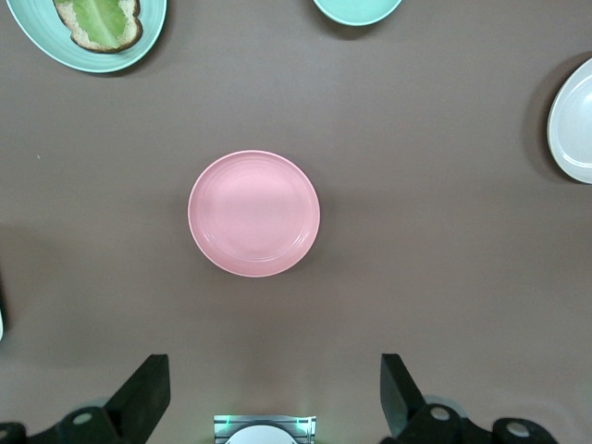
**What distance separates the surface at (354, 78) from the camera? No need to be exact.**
Looks like 20 in.

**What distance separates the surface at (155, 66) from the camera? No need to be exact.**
Looks like 20 in.

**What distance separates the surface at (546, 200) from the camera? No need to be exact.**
Looks like 23 in.

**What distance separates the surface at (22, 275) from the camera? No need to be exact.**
Looks like 23 in.

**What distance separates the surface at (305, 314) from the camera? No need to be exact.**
Looks like 25 in.

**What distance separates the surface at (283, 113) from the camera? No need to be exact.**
Looks like 21 in.

